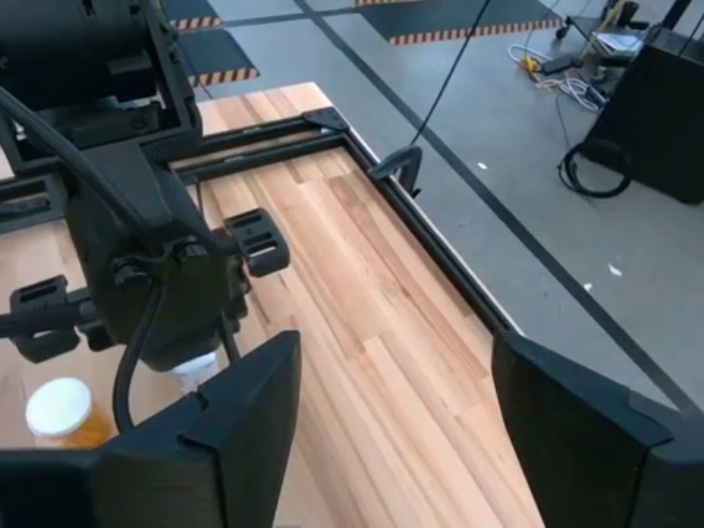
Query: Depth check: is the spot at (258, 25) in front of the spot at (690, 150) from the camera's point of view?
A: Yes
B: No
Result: B
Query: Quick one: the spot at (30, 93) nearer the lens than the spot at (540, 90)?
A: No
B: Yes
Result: B
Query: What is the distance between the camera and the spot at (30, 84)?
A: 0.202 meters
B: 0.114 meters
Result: A
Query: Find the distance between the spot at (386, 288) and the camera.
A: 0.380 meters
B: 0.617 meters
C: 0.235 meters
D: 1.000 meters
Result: B
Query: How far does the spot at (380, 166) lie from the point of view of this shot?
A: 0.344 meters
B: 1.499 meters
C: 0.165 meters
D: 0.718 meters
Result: D
